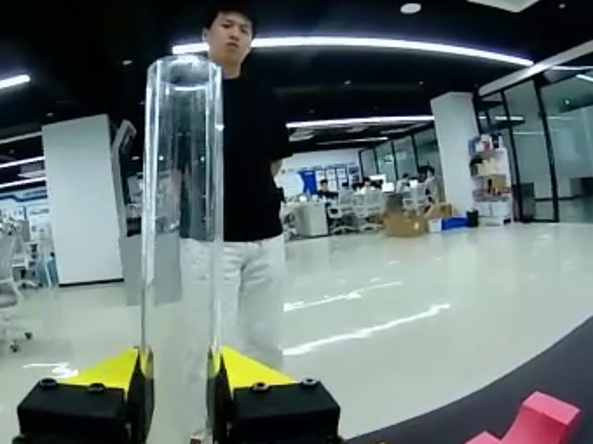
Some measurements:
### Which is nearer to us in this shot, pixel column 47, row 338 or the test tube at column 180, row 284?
test tube at column 180, row 284

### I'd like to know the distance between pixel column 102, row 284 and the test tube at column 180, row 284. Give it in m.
4.99

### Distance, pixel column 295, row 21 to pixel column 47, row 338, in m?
3.90

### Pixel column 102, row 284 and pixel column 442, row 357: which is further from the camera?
pixel column 102, row 284

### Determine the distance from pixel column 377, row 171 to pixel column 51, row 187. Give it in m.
5.14

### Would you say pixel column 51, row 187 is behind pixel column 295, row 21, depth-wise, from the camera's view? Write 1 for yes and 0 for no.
1

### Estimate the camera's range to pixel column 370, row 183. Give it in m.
6.10

